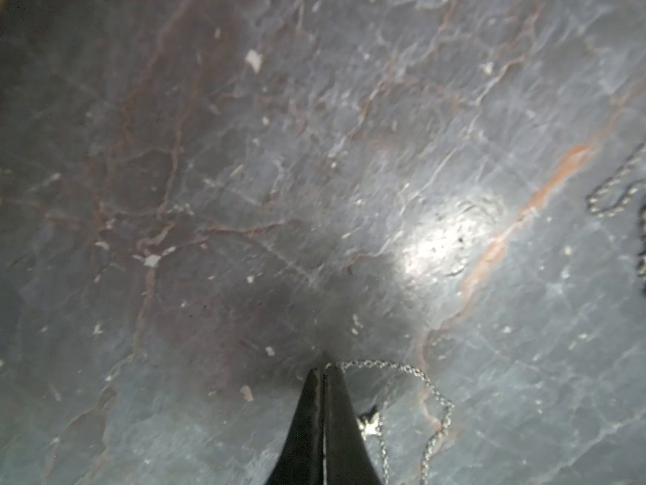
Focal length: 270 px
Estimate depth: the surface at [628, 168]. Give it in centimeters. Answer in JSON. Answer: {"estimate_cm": 7.7}
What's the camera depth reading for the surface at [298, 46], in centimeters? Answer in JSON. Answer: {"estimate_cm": 7.0}
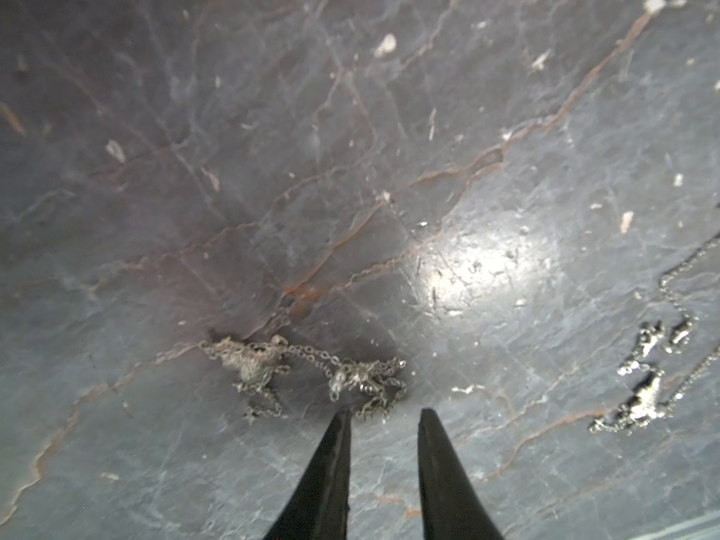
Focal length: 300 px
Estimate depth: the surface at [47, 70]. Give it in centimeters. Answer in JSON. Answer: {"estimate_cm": 7.2}
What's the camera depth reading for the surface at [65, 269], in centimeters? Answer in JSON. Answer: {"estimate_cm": 8.7}
